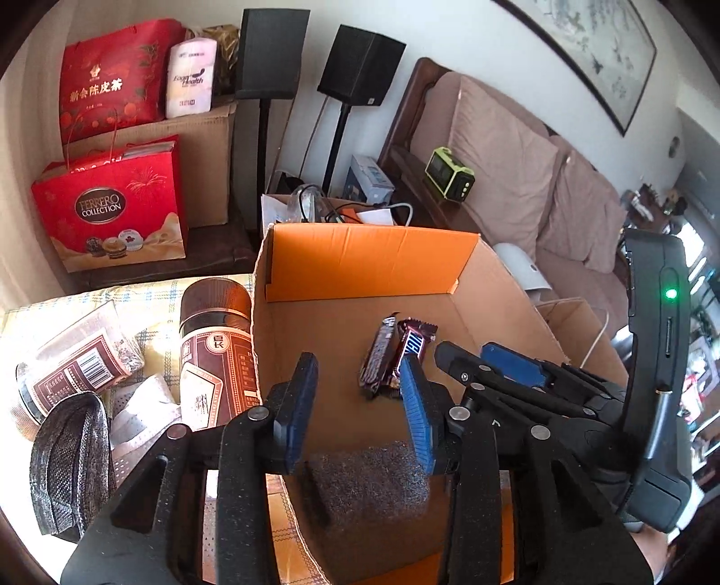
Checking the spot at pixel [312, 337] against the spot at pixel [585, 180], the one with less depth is the spot at pixel [312, 337].
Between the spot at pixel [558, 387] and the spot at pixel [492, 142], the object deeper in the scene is the spot at pixel [492, 142].
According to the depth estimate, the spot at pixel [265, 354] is 0.174m from the camera.
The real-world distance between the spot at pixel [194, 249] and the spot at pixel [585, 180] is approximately 1.560m.
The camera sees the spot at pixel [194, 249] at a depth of 0.509m.
